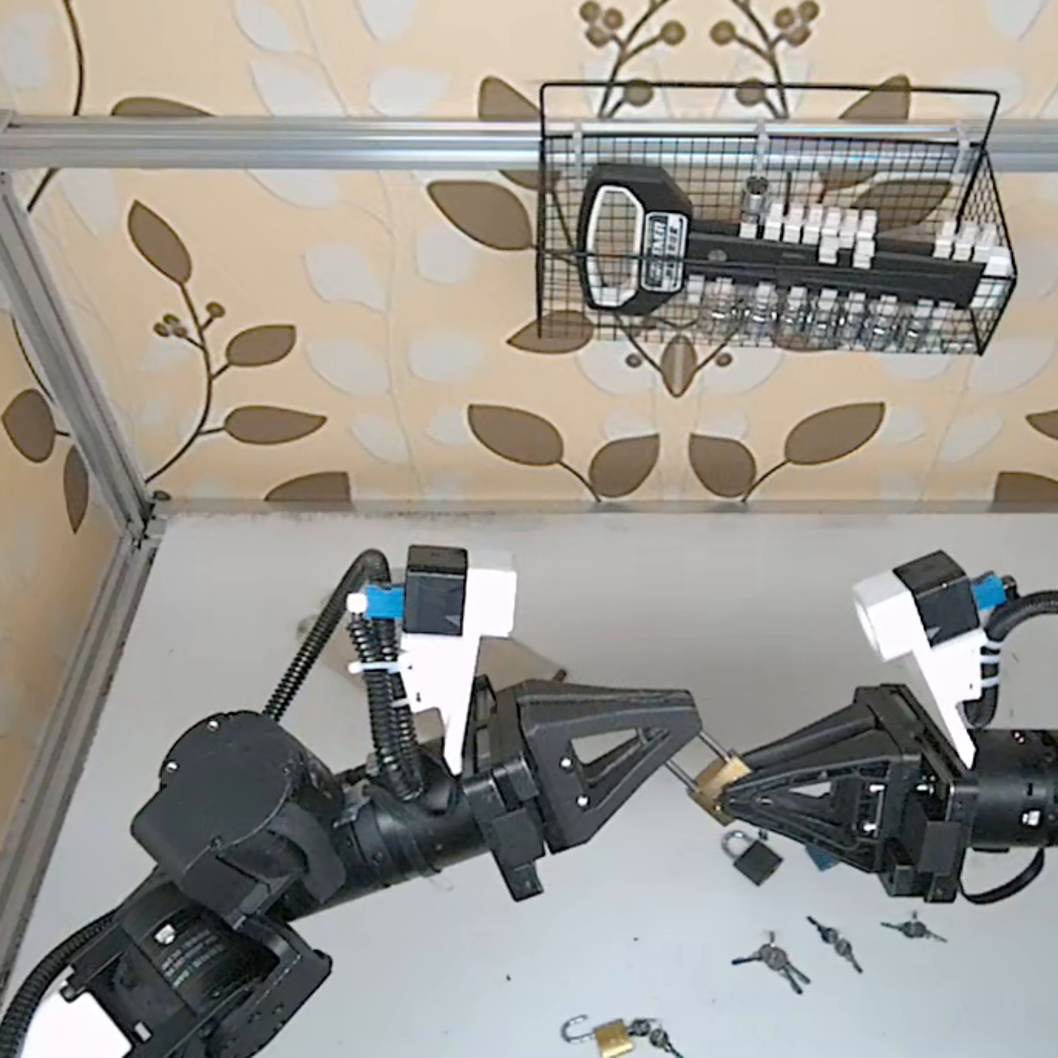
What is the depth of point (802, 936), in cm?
92.4
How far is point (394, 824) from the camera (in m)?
0.493
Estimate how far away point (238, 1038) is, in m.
0.473
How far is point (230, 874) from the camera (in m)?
0.435
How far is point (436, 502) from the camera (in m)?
1.258
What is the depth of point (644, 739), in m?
0.516
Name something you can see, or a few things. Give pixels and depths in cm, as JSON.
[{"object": "black padlock loose keys", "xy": [771, 952], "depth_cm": 90.9}, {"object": "brass padlock with keys", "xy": [610, 1040], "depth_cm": 86.2}]
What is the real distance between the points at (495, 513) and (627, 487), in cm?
14.9
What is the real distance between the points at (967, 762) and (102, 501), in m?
1.031
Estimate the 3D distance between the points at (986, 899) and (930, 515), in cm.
70.8
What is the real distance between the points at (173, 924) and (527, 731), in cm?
17.3
